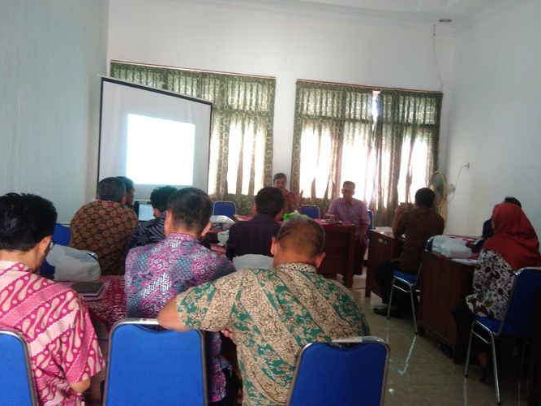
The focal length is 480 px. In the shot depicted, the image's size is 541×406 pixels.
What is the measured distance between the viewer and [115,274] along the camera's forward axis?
3242 millimetres

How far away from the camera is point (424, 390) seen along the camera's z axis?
10.3 feet

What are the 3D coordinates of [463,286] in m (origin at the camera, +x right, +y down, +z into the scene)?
(1.46, 0.63, 3.58)

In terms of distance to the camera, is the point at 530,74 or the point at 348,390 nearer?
the point at 348,390

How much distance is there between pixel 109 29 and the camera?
22.2ft

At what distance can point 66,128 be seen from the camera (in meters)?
4.63

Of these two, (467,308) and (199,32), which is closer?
(467,308)

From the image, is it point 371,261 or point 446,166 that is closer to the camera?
point 371,261

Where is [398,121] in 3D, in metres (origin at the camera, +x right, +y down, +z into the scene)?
(2.00, -1.27, 7.40)

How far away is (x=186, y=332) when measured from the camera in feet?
5.20

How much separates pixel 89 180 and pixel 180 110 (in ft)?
4.87

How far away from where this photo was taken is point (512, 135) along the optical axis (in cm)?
590

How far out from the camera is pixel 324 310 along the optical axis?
1563 mm

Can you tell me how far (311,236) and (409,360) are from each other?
2467 millimetres

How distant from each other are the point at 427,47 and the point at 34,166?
20.2ft

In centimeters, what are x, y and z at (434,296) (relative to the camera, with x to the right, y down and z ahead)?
(139, 80, 402)

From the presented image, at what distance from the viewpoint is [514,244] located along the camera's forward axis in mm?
3197

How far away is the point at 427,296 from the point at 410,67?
451 cm

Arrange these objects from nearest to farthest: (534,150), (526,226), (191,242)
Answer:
(191,242), (526,226), (534,150)

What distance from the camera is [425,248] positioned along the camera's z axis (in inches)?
172

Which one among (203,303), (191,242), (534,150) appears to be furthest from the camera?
(534,150)

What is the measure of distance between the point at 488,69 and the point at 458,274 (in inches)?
160

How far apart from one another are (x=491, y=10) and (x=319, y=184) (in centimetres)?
337
